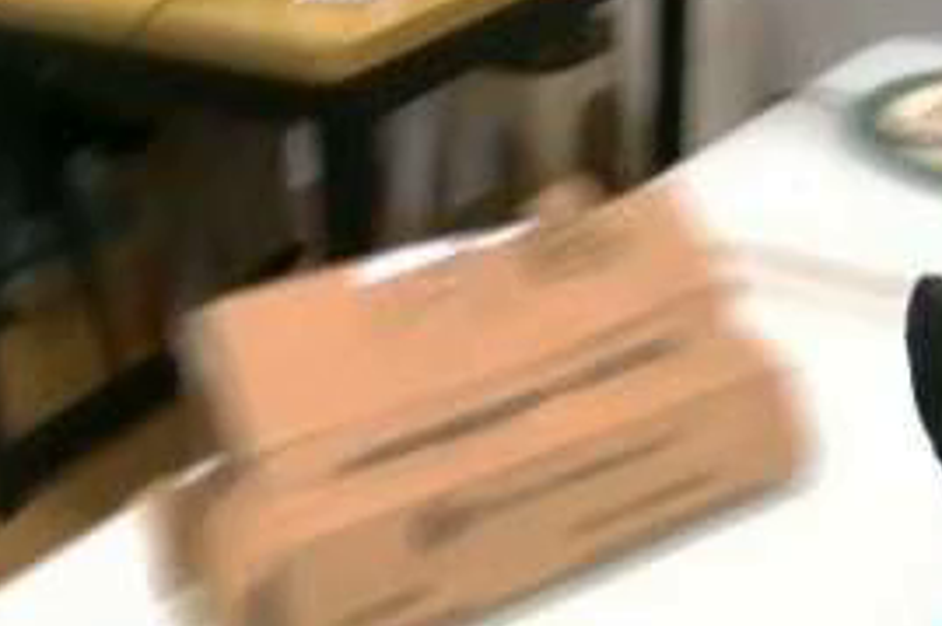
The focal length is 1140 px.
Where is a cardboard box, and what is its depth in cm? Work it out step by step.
Pixel: (449, 431)
Edges: (178, 534), (723, 297)
Apparent span = √((723 - 178)² + (534 - 297)²) = 594 px
Real span ≈ 22.3 cm
Depth = focal length × real span / apparent span = 1140 × 22.3 / 594 = 42.8 cm
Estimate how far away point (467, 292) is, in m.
0.433
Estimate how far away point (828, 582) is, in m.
0.383
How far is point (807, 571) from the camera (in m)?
0.389
